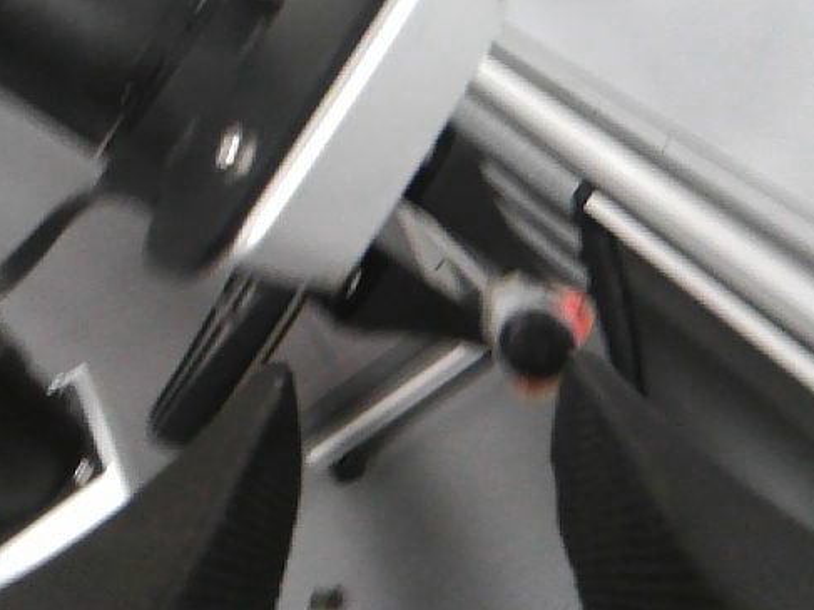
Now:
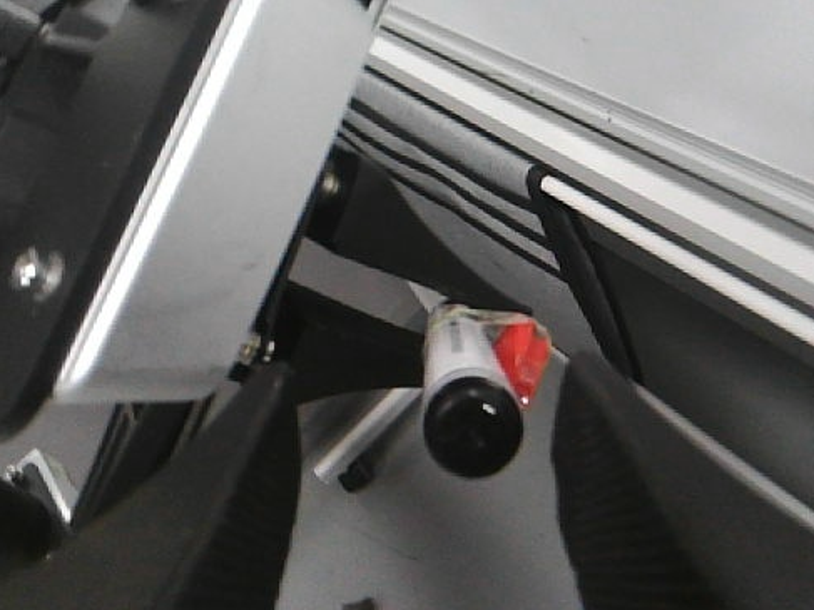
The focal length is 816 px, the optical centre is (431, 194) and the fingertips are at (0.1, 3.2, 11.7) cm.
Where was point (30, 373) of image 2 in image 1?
[221, 230]
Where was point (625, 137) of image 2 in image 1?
[675, 169]
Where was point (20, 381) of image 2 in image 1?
[213, 233]
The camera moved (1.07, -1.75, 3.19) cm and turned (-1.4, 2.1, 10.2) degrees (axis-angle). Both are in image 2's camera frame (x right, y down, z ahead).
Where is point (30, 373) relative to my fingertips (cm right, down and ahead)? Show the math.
In image 1: (221, 230)
Lens distortion: small
Without the rotation = (221, 230) rotated by (1.4, -2.1, -10.2) degrees = (197, 250)
Parallax in x = 197 − 30 = 167 px
Pixels from centre = 197 − 431 = -234 px
Depth = (focal length × move right − pixels from centre × move ahead) ÷ parallax = (816 × 1.07 − (-234) × 3.19) ÷ 167 = (873.12 − (-746.46)) ÷ 167 = 1619.58 ÷ 167 = 9.7 cm
Right of the camera = (x − centre x) × depth ÷ focal length = (30 − 431) × 9.7 ÷ 816 = -4.8 cm
Down from the camera = (y − centre y) × depth ÷ focal length = (373 − 194) × 9.7 ÷ 816 = 2.1 cm
Offset = (right, down, depth) − fingertips = (-4.8, 2.1, 9.7) − (0.1, 3.2, 11.7) = (-4.9, -1.1, -2.0) cm
Would the fingertips close on that exact spot? no
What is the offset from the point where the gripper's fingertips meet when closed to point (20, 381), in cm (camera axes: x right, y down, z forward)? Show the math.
In image 1: (213, 233)
Lens distortion: small
Without the rotation = (213, 233) rotated by (1.4, -2.1, -10.2) degrees = (190, 254)
Parallax in x = 190 − 20 = 170 px
Pixels from centre = 190 − 431 = -241 px
Depth = (focal length × move right − pixels from centre × move ahead) ÷ parallax = (816 × 1.07 − (-241) × 3.19) ÷ 170 = (873.12 − (-768.79)) ÷ 170 = 1641.91 ÷ 170 = 9.7 cm
Right of the camera = (x − centre x) × depth ÷ focal length = (20 − 431) × 9.7 ÷ 816 = -4.9 cm
Down from the camera = (y − centre y) × depth ÷ focal length = (381 − 194) × 9.7 ÷ 816 = 2.2 cm
Offset = (right, down, depth) − fingertips = (-4.9, 2.2, 9.7) − (0.1, 3.2, 11.7) = (-5.0, -1.0, -2.0) cm
Would the fingertips close on that exact spot? maybe
